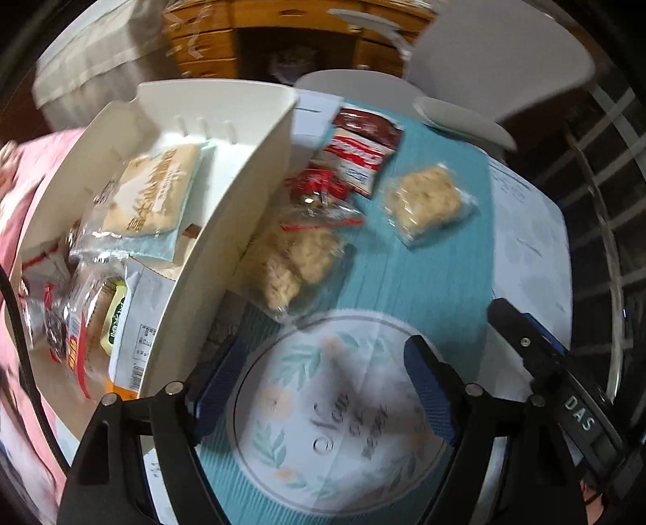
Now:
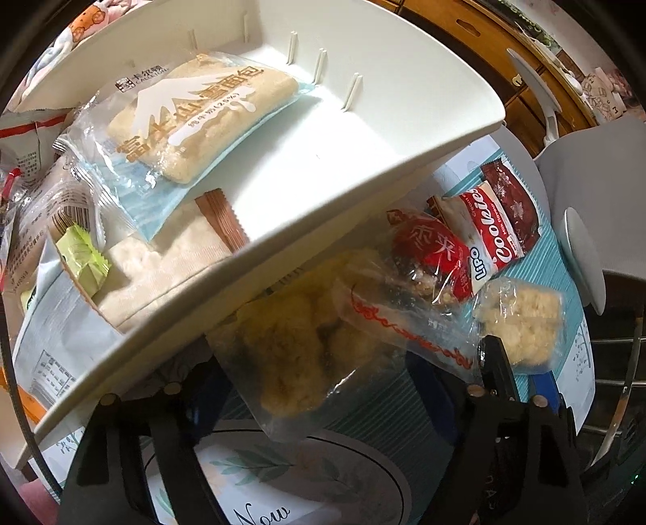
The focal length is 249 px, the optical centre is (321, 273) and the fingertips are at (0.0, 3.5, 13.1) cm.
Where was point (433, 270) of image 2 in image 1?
[313, 192]
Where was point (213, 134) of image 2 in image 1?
[174, 196]
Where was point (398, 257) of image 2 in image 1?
[294, 198]
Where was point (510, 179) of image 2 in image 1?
[355, 114]
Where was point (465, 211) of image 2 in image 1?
[332, 155]
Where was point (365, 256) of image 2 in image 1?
[279, 207]
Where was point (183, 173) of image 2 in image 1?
[170, 223]
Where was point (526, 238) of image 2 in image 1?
[388, 139]
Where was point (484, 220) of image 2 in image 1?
[346, 151]
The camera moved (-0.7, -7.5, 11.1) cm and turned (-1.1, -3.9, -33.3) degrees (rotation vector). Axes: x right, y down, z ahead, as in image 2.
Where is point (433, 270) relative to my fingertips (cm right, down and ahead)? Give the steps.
Same point in image 1: (313, 192)
Lens distortion: too large to triangulate
Depth ~ 11.2 cm
Right of the camera ~ 5.4 cm
Down from the camera ~ -0.2 cm
From the fingertips = (right, down, depth) - fingertips = (5.4, -0.2, 11.2) - (0.0, 3.5, 13.1) = (5.4, -3.7, -1.9) cm
Between the fingers? no
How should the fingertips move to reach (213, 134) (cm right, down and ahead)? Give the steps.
Same point in image 1: (174, 196)
Lens distortion: large, but it mostly cancels out here
With the camera's turn undone = (174, 196) rotated by (1.1, 3.9, 33.3) degrees = (259, 131)
Disparity in x = 259 - 213 = 46 px
Pixels from centre = 259 - 321 = -62 px
Depth = (focal length * move right - pixels from centre * move ahead) / disparity = (249 * (-0.7) - (-62) * 11.1) / 46 = (-174.3 - (-688.2)) / 46 = 513.9 / 46 = 11.2 cm
Right of the camera ~ -5.9 cm
Down from the camera ~ -7.6 cm
From the fingertips = (right, down, depth) - fingertips = (-5.9, -7.6, 11.2) - (0.0, 3.5, 13.1) = (-5.9, -11.1, -1.9) cm
Between the fingers? no
